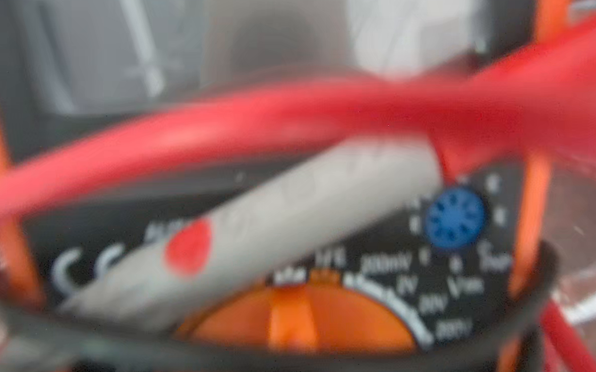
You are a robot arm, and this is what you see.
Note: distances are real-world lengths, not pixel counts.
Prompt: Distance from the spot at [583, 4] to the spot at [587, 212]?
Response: 5.2cm.

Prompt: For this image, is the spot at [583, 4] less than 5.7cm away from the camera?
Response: No.

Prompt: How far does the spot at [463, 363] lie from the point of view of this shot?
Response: 5.1cm.

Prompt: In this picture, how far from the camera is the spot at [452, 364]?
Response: 5.0cm.

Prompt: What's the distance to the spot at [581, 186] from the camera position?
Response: 9.2cm.

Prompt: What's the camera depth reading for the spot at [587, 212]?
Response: 9.5cm.

